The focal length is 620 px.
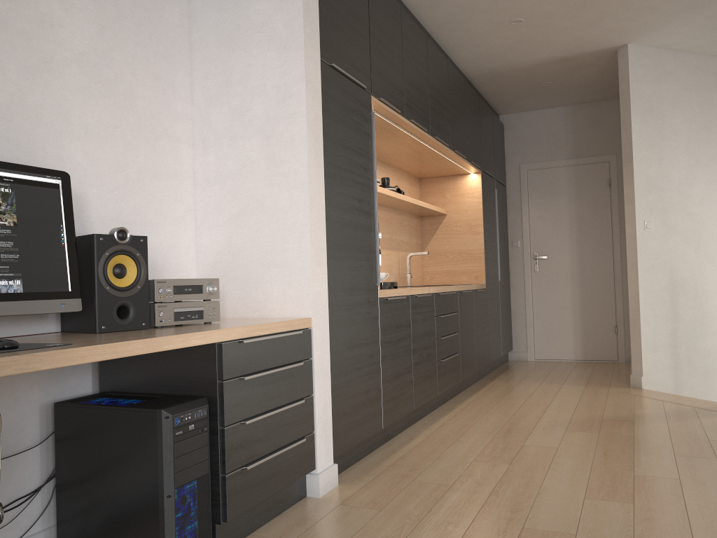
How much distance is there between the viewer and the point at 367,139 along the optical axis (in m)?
3.26

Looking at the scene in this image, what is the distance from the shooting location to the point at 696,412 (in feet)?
12.9

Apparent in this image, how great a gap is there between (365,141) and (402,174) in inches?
91.4

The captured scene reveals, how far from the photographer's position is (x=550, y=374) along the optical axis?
5698 millimetres

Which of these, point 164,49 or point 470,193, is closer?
point 164,49

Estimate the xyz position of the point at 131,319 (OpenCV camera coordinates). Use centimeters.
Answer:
(-77, 17, 212)

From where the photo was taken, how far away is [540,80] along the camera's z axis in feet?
18.7

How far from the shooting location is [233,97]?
2.79 m

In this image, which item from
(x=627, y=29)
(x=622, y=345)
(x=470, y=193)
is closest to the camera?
(x=627, y=29)

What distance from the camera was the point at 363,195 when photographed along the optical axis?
10.4ft

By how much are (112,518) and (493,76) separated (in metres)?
4.81

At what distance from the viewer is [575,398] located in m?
4.53

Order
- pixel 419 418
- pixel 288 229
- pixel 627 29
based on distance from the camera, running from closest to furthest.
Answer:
1. pixel 288 229
2. pixel 419 418
3. pixel 627 29

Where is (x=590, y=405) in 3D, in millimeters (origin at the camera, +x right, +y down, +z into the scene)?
(1586, 935, 4243)

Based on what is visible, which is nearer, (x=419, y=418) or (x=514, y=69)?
(x=419, y=418)

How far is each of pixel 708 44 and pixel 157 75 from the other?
4.41 meters

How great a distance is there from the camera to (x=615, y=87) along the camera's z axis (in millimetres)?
6006

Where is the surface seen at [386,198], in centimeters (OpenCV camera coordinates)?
(21, -52, 461)

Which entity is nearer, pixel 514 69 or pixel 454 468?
pixel 454 468

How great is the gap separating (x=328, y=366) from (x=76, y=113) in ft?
4.67

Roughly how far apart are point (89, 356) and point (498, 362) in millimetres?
5223

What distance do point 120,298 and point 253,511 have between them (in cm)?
90

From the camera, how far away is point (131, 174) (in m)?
2.52
